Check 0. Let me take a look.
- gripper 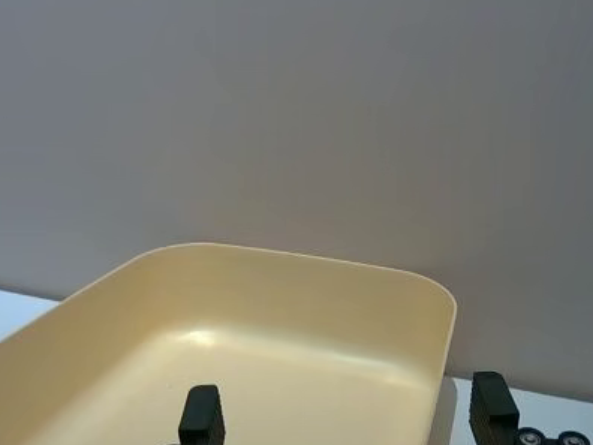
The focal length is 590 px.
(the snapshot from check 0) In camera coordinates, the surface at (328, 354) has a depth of 18.0 in.
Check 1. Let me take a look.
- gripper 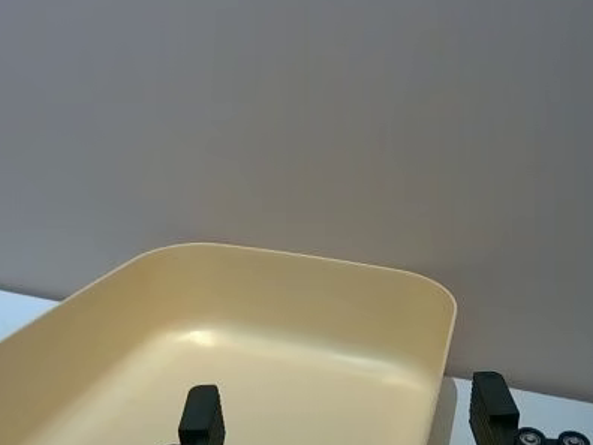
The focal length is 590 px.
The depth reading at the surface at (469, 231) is 16.2 in.
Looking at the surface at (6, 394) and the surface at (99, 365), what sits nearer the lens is the surface at (6, 394).
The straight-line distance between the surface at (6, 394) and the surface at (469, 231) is 12.4 in.
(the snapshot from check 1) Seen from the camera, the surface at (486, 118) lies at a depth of 15.1 in.
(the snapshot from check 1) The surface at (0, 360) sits 13.8 in from the camera.
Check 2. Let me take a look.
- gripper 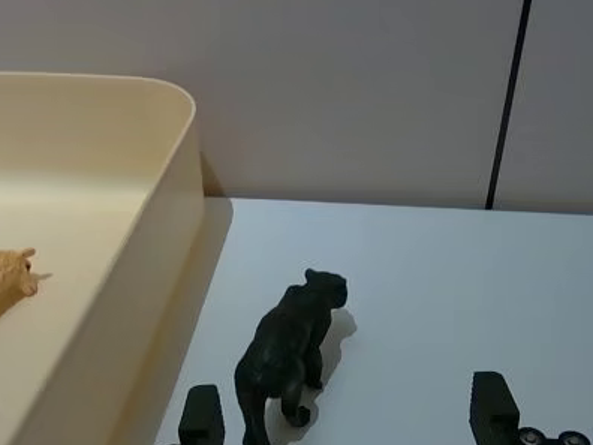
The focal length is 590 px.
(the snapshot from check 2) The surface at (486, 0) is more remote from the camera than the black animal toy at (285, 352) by 3.2 in.
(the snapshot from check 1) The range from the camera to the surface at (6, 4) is 18.6 in.
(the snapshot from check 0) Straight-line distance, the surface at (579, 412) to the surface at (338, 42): 12.2 in.
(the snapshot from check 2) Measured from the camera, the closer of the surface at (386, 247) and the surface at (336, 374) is the surface at (336, 374).
